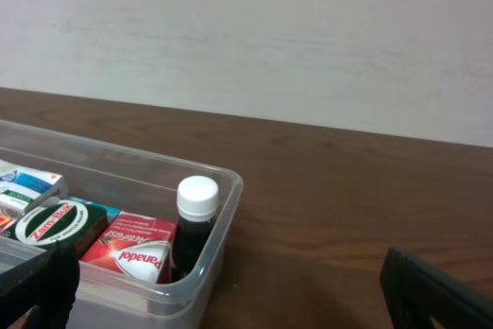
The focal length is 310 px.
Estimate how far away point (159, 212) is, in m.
0.33
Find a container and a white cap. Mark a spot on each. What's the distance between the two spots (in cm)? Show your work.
Container: pixel (122, 177), depth: about 30.9 cm
White cap: pixel (197, 187), depth: about 21.6 cm
Offset in the image plane: about 8.6 cm
Depth offset = 30.9 - 21.6 = 9.3 cm
Straight-line distance = sqrt(offset in the image plane^2 + depth offset^2) = sqrt(8.6^2 + 9.3^2) = 12.7 cm
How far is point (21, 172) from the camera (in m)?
0.30
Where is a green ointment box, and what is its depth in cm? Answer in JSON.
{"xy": [72, 221], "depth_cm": 26.1}
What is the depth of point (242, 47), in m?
0.54
